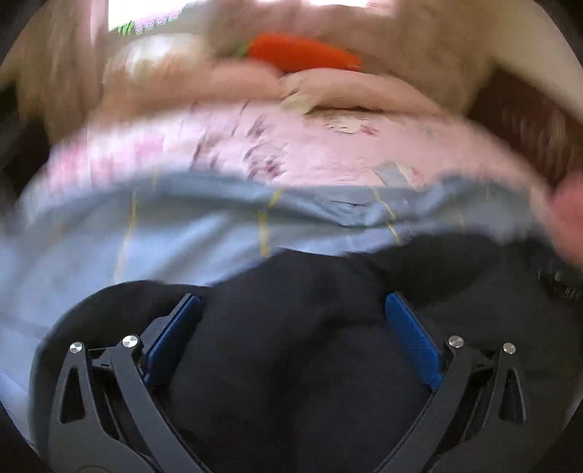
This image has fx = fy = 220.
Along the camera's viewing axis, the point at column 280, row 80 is 621 mm out.
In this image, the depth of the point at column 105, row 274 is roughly 167 mm.
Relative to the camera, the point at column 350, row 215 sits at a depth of 263 mm.
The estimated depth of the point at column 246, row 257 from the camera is 204 mm.
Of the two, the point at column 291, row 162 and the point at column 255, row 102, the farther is the point at column 255, row 102.
